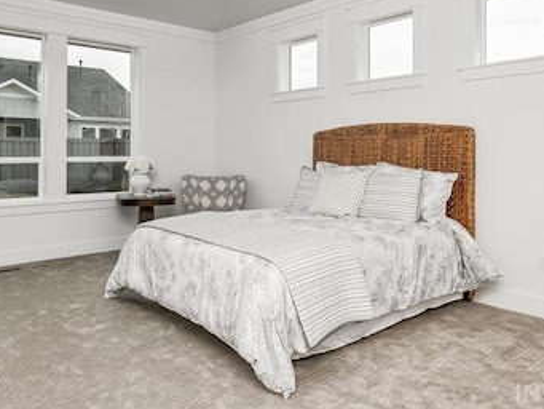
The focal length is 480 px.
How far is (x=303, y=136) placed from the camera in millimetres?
5085

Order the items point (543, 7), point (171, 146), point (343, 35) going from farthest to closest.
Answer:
point (171, 146) → point (343, 35) → point (543, 7)

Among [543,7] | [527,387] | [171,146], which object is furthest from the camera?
[171,146]

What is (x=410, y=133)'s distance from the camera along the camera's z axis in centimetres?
415

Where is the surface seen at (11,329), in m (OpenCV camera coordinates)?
(-1.66, 0.79, 2.98)

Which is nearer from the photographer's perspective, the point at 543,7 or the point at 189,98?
the point at 543,7

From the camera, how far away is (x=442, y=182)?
379 centimetres

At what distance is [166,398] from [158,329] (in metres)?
0.84

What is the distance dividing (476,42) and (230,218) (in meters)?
2.37

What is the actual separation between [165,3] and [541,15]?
3347 millimetres

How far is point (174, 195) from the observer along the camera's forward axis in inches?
212

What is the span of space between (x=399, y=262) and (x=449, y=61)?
5.98ft

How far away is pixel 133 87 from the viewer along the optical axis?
17.8 ft

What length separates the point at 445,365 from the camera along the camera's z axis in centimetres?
278

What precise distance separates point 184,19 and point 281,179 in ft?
7.20

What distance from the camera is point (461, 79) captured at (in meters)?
3.87

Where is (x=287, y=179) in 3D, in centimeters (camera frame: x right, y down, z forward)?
(16, -29, 530)

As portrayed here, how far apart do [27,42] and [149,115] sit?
1.54 metres

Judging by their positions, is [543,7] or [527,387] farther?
[543,7]

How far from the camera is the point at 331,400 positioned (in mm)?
2349

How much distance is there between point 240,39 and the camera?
5.67m

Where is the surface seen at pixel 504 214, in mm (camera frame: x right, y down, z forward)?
(1705, 54, 3769)

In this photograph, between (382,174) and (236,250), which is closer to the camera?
(236,250)
